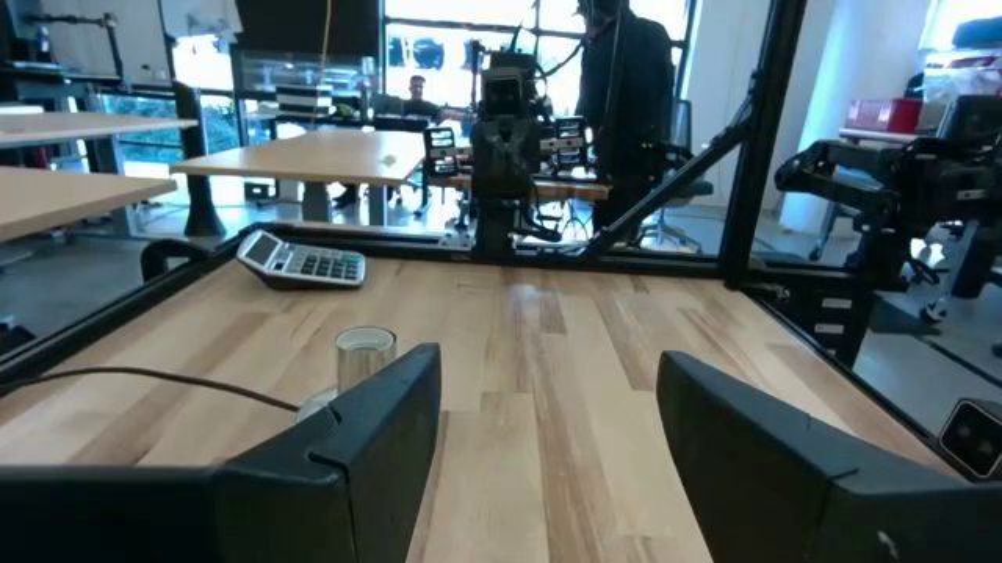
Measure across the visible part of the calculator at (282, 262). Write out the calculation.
Actual size ≈ 13.9 cm
Edges: (239, 252), (362, 281)
Size in the image = √((362 - 239)² + (281 - 252)²) = 126 px
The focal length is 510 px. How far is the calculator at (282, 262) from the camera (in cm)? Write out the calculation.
Distance = focal length × actual size / size in the image = 510 × 13.9 / 126 = 56.3 cm
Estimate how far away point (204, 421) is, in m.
0.331
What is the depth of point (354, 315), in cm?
48.8
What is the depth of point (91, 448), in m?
0.300
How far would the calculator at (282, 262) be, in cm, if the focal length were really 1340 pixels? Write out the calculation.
Distance = focal length × actual size / size in the image = 1340 × 13.9 / 126 = 147.8 cm
